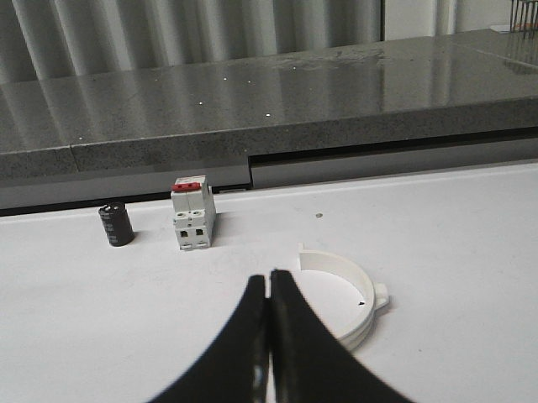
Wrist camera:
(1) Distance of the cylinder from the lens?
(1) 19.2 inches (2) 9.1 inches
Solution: (1) 19.2 inches
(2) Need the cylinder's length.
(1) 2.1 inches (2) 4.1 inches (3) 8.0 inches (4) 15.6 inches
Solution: (1) 2.1 inches
